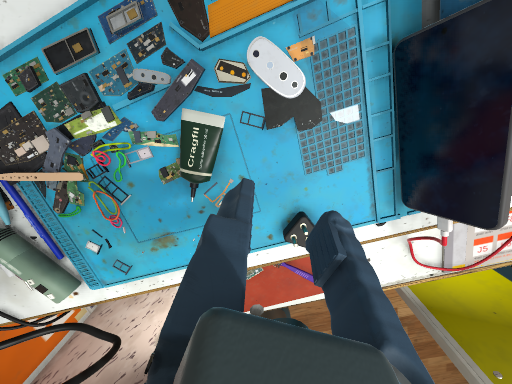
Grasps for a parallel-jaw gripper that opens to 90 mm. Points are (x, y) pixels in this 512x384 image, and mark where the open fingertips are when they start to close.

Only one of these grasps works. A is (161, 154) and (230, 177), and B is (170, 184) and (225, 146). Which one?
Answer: A

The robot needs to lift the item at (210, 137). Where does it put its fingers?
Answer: [[166, 151], [233, 158]]

